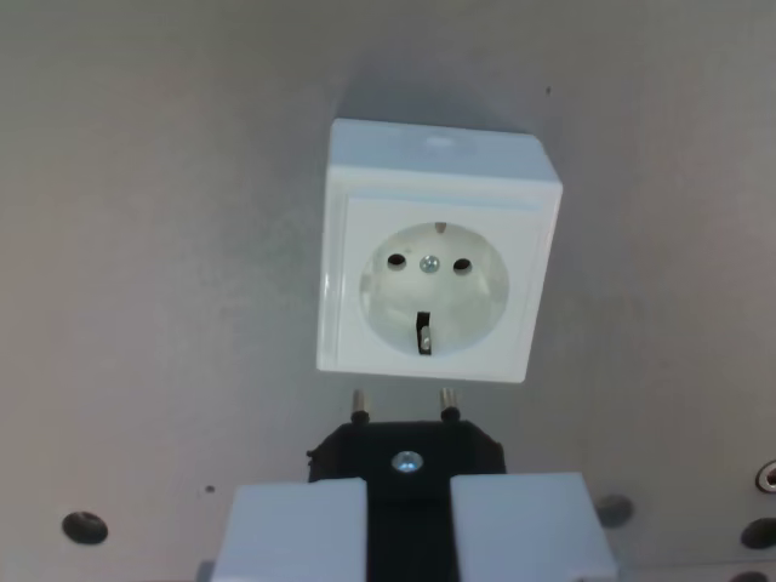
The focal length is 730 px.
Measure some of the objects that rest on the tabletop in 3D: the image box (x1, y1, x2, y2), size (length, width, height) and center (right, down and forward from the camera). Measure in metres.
white power socket: [318, 120, 563, 382]; [0.060, 0.058, 0.052]; [0.011, -0.014, 0.216] m

